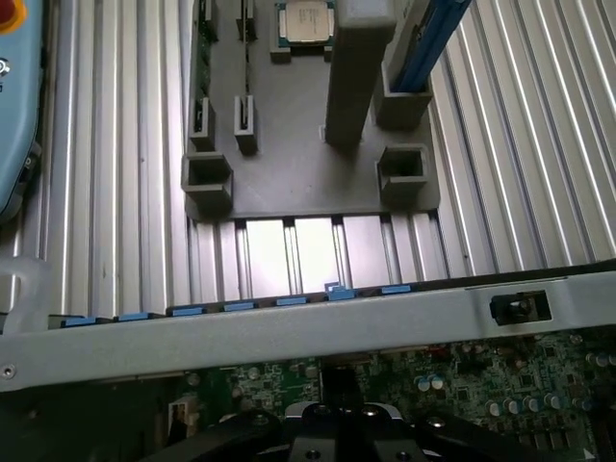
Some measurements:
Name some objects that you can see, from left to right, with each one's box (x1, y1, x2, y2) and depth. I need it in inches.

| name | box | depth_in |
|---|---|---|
| grey metal server chassis | [0, 270, 616, 392] | 4.7 |
| green circuit board | [179, 328, 616, 461] | 10.1 |
| green circuit board | [194, 0, 217, 100] | 13.1 |
| cpu processor chip | [277, 0, 334, 46] | 13.1 |
| blue plastic tool | [393, 0, 473, 92] | 8.7 |

